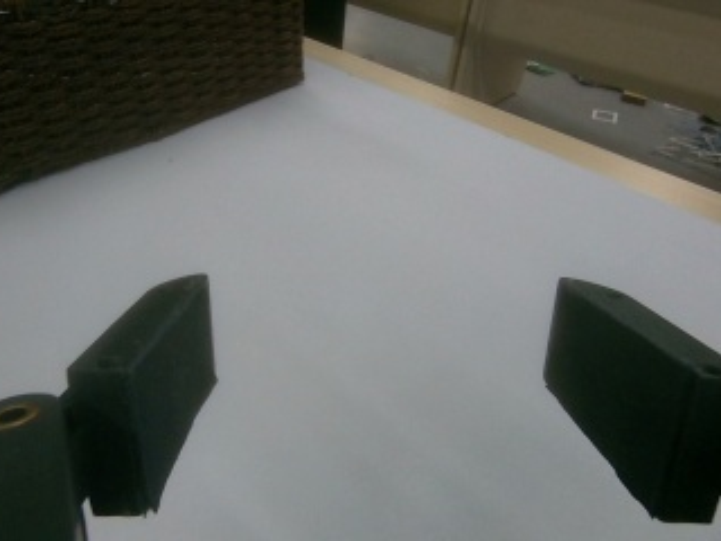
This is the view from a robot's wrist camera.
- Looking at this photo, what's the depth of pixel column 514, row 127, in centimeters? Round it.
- Depth: 52 cm.
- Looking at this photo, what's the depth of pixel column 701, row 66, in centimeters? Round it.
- Depth: 134 cm.
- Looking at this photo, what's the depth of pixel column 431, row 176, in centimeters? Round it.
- Depth: 40 cm.
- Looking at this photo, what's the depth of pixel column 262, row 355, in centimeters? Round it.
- Depth: 26 cm.
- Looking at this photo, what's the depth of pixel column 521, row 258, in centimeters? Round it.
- Depth: 33 cm.
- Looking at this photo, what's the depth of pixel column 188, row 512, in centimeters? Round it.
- Depth: 19 cm.
